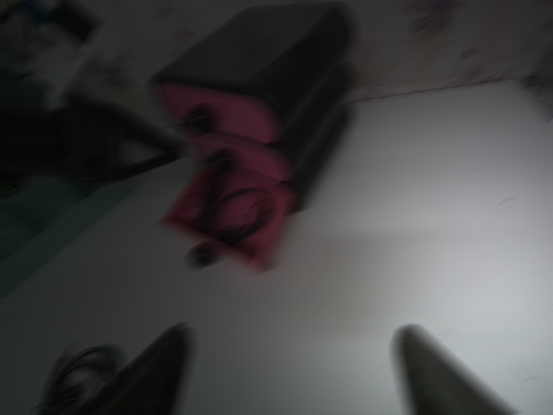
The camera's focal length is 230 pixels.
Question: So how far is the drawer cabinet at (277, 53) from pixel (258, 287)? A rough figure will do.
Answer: Estimated: 0.25 m.

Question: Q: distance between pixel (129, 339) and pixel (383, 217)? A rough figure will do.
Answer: It's about 0.36 m.

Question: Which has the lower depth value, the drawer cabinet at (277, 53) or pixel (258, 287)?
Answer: the drawer cabinet at (277, 53)

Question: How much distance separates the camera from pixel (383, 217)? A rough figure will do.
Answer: Depth: 0.31 m.

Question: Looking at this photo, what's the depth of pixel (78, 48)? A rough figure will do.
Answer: It's roughly 0.22 m from the lens.

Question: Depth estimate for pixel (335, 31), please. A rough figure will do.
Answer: 0.28 m, roughly.

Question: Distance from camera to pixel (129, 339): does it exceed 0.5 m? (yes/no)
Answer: No

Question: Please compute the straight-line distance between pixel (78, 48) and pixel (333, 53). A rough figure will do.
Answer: I get 0.26 m.

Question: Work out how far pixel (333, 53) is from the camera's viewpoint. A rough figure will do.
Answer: Pixel (333, 53) sits about 0.28 m away.

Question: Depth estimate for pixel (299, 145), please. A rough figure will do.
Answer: Roughly 0.28 m from the viewpoint.

